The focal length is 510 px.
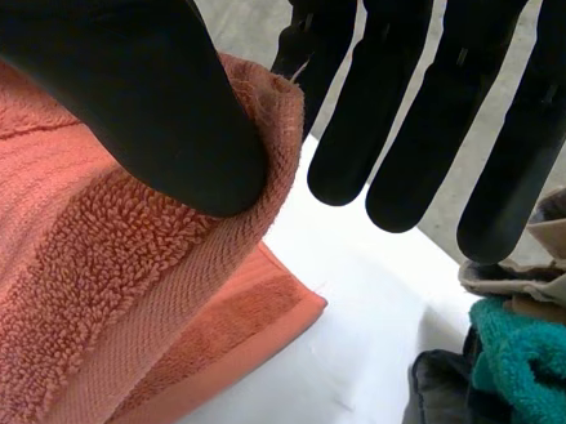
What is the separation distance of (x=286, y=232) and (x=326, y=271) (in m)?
0.047

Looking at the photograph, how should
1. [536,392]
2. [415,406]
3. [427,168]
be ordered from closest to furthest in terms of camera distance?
[427,168], [536,392], [415,406]

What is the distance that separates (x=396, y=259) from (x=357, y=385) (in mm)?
216

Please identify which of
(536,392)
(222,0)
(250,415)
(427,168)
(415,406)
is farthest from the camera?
(222,0)

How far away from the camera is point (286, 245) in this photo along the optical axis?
1.361ft

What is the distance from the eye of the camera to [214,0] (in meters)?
0.711

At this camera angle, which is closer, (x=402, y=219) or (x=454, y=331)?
(x=402, y=219)

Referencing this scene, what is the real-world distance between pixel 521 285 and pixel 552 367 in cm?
4.5

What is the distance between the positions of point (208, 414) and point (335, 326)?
0.458 ft

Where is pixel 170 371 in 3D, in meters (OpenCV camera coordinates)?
(-0.055, 0.078, 0.249)

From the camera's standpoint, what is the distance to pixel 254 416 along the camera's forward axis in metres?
0.259

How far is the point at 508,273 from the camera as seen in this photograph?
291 mm

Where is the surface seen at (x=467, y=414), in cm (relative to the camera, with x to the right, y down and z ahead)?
(9.3, 10.2, 24.2)

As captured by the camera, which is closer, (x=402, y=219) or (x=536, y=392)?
(x=402, y=219)

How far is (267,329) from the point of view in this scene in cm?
30.9

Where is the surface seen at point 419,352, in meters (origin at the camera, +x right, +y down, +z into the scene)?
(0.111, 0.114, 0.400)

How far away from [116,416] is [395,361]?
8.57 inches

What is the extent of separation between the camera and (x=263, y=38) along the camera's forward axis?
2.281 ft

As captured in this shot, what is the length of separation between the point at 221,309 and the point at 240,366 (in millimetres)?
39

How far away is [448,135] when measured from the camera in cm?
12.6

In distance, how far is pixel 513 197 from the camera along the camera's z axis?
4.52 inches

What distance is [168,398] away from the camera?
239 mm

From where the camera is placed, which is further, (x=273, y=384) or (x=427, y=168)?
(x=273, y=384)
